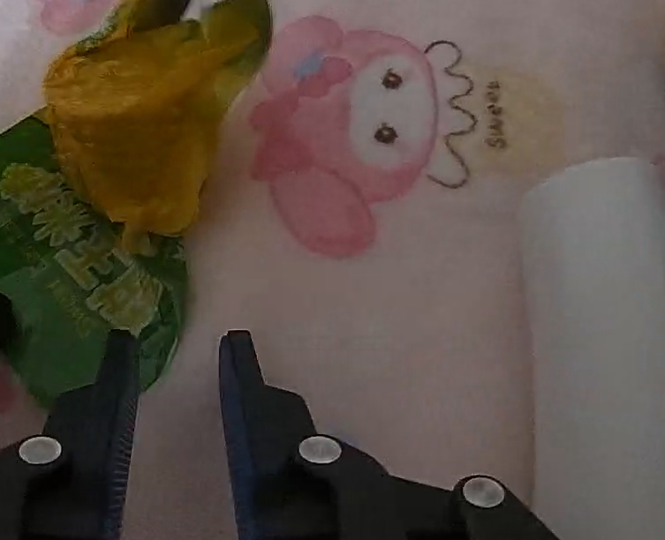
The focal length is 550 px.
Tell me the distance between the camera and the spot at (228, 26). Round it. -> 5 inches or so.
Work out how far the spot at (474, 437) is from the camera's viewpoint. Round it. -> Its depth is about 5 inches.
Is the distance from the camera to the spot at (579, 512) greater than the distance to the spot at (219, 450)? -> nope
